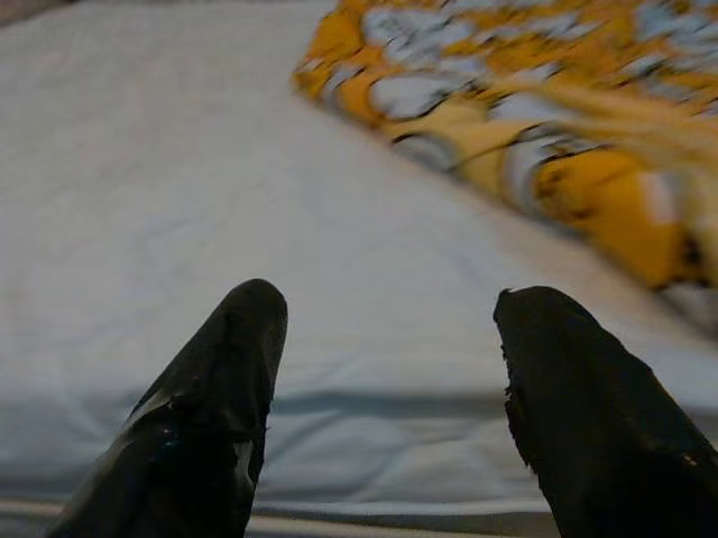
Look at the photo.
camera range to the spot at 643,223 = 29.9 cm
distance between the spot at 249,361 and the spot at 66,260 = 36.3 cm
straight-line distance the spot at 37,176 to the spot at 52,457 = 30.6 cm
